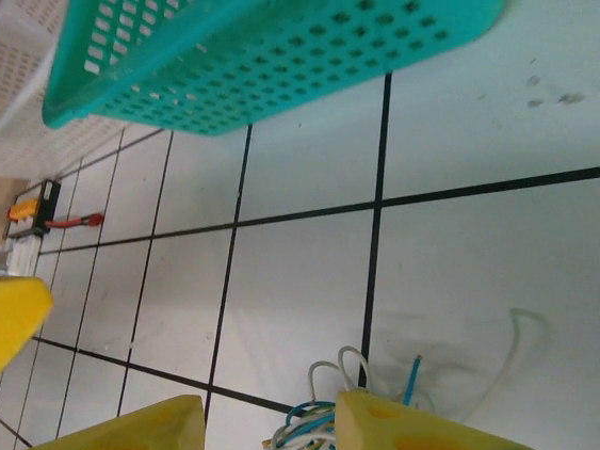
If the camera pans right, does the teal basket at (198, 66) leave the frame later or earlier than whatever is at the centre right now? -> earlier
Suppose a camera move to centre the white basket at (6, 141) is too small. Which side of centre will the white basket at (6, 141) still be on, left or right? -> left
